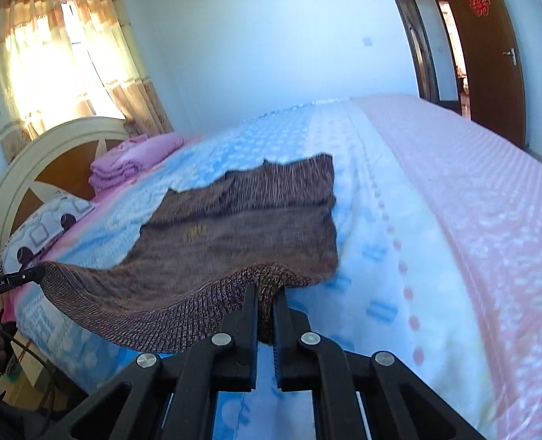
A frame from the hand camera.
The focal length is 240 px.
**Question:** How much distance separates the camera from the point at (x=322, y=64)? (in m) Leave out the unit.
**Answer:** 1.930

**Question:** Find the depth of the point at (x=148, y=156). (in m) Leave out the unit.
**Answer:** 1.205

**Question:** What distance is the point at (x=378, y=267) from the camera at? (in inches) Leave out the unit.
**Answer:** 9.3

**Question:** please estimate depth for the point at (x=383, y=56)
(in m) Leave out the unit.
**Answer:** 1.748

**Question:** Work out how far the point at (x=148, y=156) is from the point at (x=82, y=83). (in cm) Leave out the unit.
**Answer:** 89.4

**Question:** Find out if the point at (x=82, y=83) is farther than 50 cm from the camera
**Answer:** Yes

